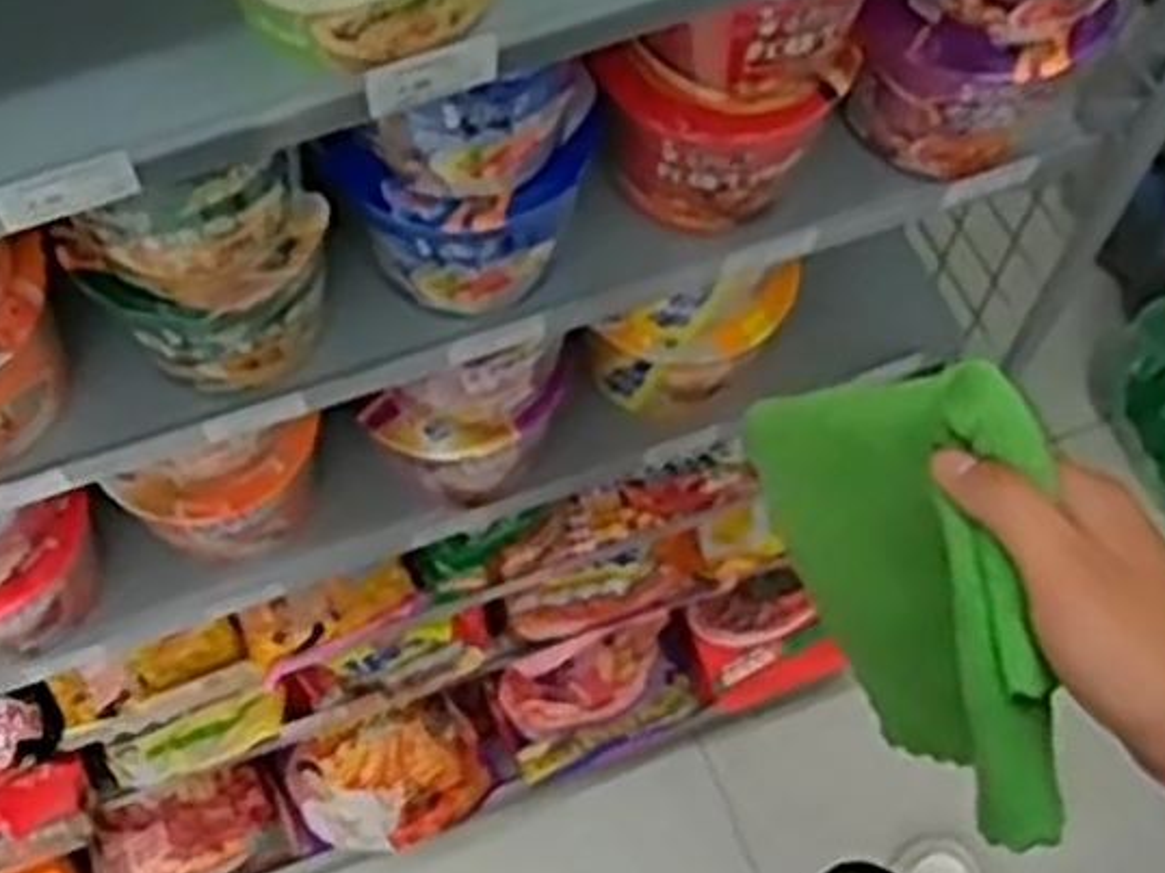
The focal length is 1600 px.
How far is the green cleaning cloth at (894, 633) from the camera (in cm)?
58.9
